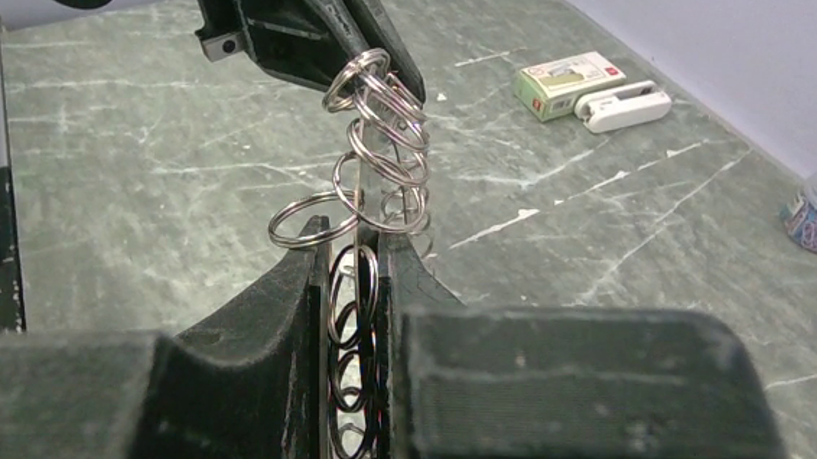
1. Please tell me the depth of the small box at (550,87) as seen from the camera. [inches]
That's 23.9 inches.
